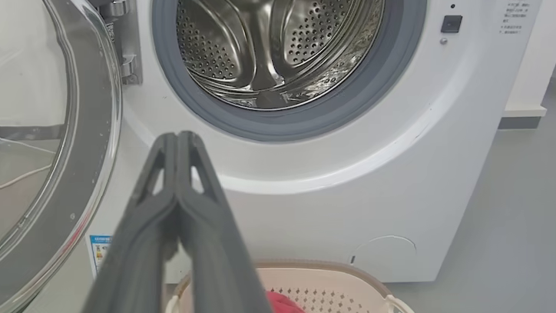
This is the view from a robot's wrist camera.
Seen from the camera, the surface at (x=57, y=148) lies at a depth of 32.8 cm.
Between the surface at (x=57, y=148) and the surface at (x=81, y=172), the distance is 3.3 cm.
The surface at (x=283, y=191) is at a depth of 58.9 cm.
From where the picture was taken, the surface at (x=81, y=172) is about 33.8 cm away.
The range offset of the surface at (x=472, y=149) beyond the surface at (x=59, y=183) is 26.6 cm.
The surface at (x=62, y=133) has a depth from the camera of 32.7 cm.
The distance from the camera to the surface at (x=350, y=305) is 61.0 cm.
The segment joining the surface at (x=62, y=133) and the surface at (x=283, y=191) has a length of 34.4 cm.
